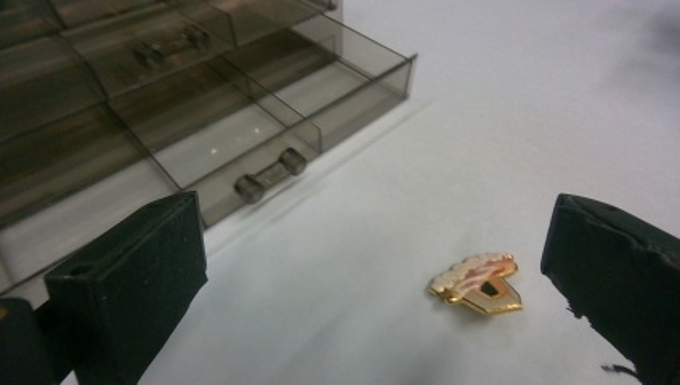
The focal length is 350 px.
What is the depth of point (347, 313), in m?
0.138
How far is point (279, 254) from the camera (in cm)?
15.5
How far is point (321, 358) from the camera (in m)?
0.127
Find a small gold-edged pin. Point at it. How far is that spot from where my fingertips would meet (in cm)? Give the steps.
Where the fingertips would meet: at (369, 215), depth: about 11.4 cm
Small gold-edged pin: at (470, 284), depth: about 13.8 cm
Ahead = object depth - fingertip depth = 13.8 - 11.4 = 2.4 cm
Right of the fingertips: about 4.2 cm
Down from the fingertips: about 2.9 cm
Straight-line distance = sqrt(ahead^2 + right^2 + down^2) = sqrt(2.4^2 + 4.2^2 + 2.9^2) = 5.6 cm
